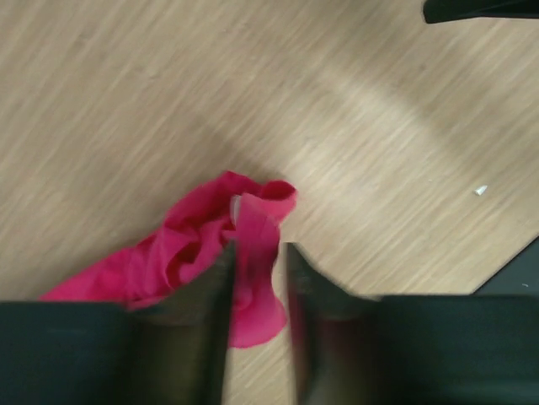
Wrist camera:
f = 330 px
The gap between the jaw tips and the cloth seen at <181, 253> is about 23.1 cm.
